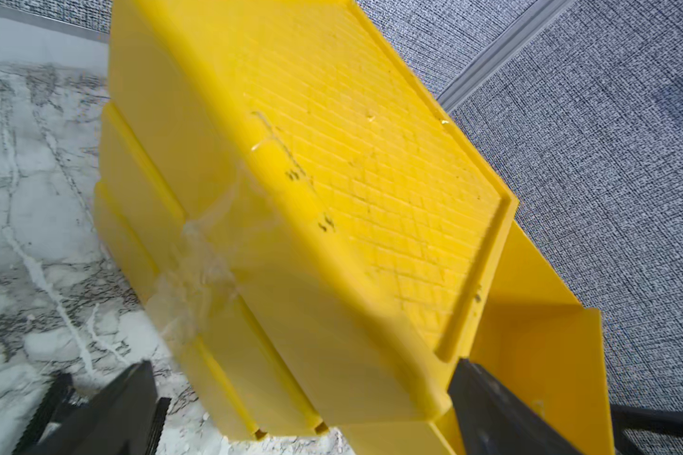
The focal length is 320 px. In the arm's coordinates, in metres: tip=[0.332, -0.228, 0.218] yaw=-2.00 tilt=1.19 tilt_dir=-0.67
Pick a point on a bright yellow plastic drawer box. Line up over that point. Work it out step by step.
Bright yellow plastic drawer box: at (353, 210)
Spot straight below the gripper: (155, 426)
Gap right in the image ≈ 0.020 m
Gap up in the image ≈ 0.059 m
Image right, in the arm's axes = (cos(yaw), sin(yaw)) = (cos(-2.00), sin(-2.00)) = (-0.416, -0.909)
Image up, in the arm's axes = (-sin(yaw), cos(yaw)) = (0.909, -0.416)
Move = gap right × image right + gap up × image up = 0.020 × (-0.416, -0.909) + 0.059 × (0.909, -0.416) = (0.045, -0.043) m
New position = tip + move = (0.332, -0.228) + (0.045, -0.043) = (0.377, -0.271) m
Length of the move = √(0.045² + (-0.043)²) = 0.062 m
Already lined up (within 0.02 m)? 0.062 ≥ 0.02, so no
